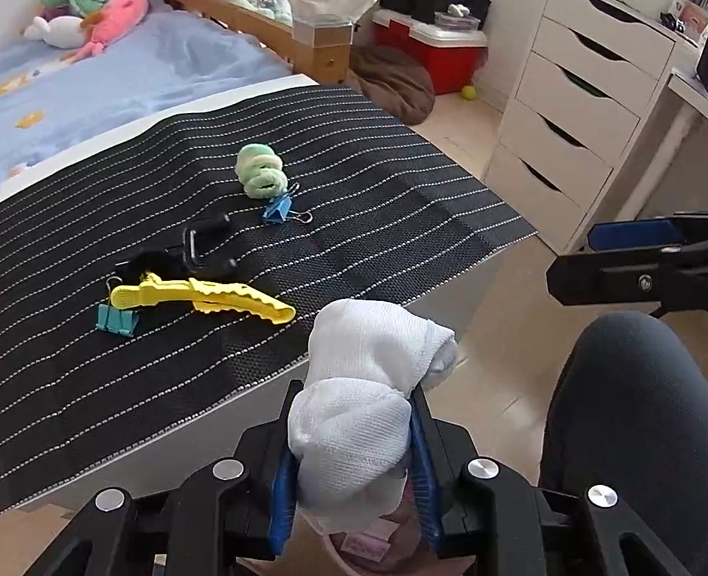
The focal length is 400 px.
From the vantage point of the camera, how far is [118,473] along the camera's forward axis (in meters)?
0.176

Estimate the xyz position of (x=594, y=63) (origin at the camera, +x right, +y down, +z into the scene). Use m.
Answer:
(0.540, -0.510, 0.669)

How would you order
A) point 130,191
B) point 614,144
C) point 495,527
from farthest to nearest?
point 614,144, point 130,191, point 495,527

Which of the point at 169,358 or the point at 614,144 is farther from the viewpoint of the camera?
the point at 614,144

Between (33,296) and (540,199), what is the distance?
1.098 metres

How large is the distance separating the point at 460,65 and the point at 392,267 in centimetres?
155.7

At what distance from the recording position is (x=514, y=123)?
3.101 feet

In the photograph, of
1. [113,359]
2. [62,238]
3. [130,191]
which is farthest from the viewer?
[130,191]

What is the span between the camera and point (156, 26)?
0.796 m

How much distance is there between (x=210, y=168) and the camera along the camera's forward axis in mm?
302

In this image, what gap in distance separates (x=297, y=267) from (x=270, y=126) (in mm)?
188

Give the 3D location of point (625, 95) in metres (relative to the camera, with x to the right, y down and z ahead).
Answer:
(0.592, -0.426, 0.643)

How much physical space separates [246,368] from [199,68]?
24.19 inches

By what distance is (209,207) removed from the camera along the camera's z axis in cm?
27.5

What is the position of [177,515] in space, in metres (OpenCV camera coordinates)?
(-0.034, 0.043, 0.061)

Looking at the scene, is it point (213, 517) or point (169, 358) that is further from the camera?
point (169, 358)

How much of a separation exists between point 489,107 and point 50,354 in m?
1.762

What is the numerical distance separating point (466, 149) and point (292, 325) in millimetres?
1259

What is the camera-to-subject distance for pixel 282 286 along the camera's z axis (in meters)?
0.237

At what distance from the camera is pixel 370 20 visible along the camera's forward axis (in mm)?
1451

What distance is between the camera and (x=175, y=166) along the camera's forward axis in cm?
30.6

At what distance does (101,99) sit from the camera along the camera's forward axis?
544mm
